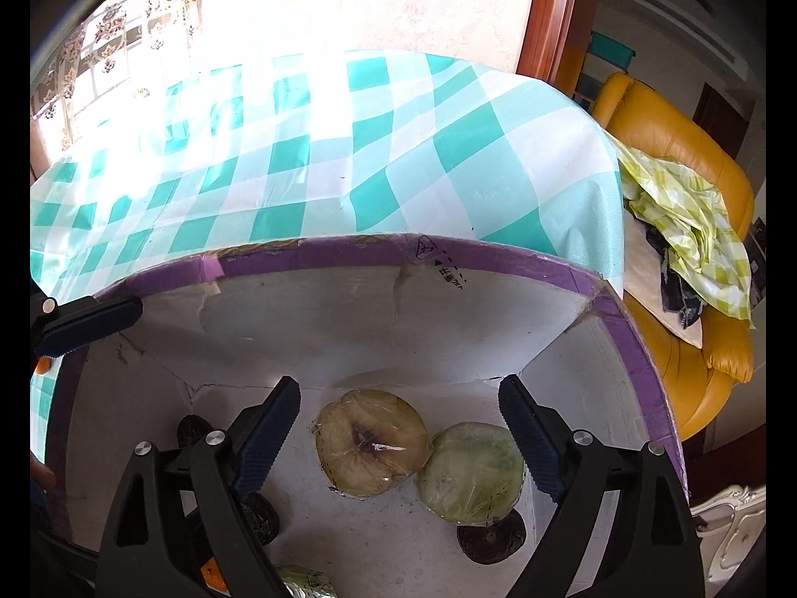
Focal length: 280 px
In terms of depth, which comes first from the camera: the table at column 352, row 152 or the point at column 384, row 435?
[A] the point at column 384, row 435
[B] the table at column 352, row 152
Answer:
A
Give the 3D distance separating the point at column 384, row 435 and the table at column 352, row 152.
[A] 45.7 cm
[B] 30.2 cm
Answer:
B
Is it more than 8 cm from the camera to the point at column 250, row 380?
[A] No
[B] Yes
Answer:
B
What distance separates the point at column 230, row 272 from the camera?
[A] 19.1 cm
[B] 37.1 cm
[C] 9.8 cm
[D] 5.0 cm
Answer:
C
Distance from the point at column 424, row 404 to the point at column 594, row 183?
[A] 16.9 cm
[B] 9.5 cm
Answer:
A
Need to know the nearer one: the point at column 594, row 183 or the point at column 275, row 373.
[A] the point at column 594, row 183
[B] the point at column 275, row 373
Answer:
A
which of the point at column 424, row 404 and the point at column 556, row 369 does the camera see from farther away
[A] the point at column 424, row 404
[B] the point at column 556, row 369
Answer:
A
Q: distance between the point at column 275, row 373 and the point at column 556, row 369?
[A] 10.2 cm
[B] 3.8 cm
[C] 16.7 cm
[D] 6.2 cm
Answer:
C
